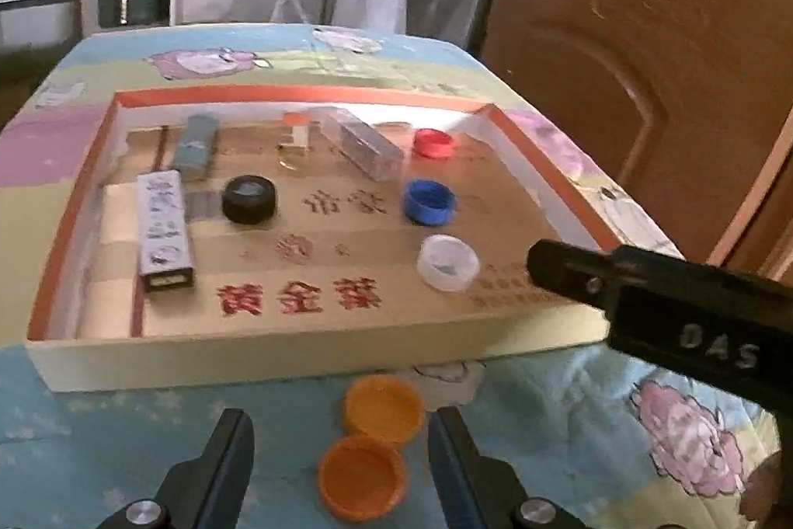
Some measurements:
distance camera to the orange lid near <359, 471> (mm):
160
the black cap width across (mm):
29
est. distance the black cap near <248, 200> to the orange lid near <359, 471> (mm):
149
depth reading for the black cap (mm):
243
